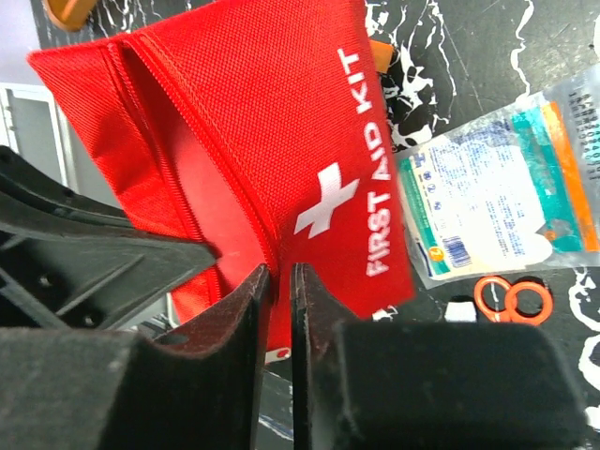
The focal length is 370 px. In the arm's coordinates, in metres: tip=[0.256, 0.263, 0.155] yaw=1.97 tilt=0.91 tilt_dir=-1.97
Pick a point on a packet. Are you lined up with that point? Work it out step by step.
Packet: at (501, 191)
Going straight down, the gripper lands at: (280, 270)
Offset right in the image ≈ 0.048 m
Offset up in the image ≈ 0.020 m
Image right, in the arm's axes = (cos(yaw), sin(yaw)) = (cos(1.97), sin(1.97)) = (-0.389, 0.921)
Image up, in the arm's axes = (-sin(yaw), cos(yaw)) = (-0.921, -0.389)
Move = offset right * image right + offset up * image up = 0.048 * (-0.389, 0.921) + 0.020 * (-0.921, -0.389) = (-0.037, 0.036) m
New position = tip + move = (0.256, 0.263) + (-0.037, 0.036) = (0.219, 0.299) m
Distance to move = sqrt((-0.037)^2 + 0.036^2) = 0.052 m
Lined up (within 0.02 m)? 0.052 >= 0.02, so no
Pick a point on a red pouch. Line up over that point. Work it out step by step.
Red pouch: at (230, 119)
Going straight down, the gripper lands at: (280, 270)
Offset right in the image ≈ -0.006 m
Offset up in the image ≈ 0.058 m
Image right, in the arm's axes = (cos(yaw), sin(yaw)) = (cos(1.97), sin(1.97)) = (-0.389, 0.921)
Image up, in the arm's axes = (-sin(yaw), cos(yaw)) = (-0.921, -0.389)
Move = offset right * image right + offset up * image up = -0.006 * (-0.389, 0.921) + 0.058 * (-0.921, -0.389) = (-0.051, -0.028) m
New position = tip + move = (0.256, 0.263) + (-0.051, -0.028) = (0.205, 0.235) m
Distance to move = sqrt((-0.051)^2 + (-0.028)^2) = 0.058 m
Already lined up (within 0.02 m)? 0.058 >= 0.02, so no
